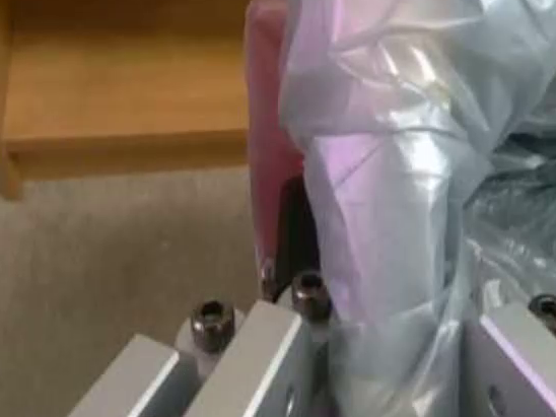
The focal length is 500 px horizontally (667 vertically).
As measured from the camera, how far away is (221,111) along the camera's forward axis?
1.537 feet

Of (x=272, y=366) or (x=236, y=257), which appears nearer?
(x=272, y=366)

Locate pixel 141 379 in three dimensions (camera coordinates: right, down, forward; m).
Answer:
(-0.022, 0.020, 0.083)

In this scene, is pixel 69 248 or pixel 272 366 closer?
pixel 272 366

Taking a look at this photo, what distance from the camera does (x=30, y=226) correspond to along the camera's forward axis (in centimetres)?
46.7

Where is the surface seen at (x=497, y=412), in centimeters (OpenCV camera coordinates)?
(3.8, 2.6, 8.7)

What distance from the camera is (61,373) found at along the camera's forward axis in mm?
429

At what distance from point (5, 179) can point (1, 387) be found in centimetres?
13.2

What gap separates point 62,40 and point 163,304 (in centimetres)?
20.6

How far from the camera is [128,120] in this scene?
446 mm

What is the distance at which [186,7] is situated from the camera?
509 millimetres

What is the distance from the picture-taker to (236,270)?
1.609ft

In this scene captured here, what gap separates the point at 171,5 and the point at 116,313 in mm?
232

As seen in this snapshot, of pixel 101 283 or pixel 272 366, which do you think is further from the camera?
pixel 101 283

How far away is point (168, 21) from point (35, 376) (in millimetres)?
268

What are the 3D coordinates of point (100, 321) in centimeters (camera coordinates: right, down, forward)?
(-15.3, 7.2, 44.9)

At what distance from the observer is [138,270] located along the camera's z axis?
0.472m

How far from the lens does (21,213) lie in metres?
0.470

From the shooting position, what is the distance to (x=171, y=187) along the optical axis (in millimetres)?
508

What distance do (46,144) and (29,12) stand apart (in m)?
0.110

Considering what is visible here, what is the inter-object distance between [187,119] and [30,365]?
20.0 cm
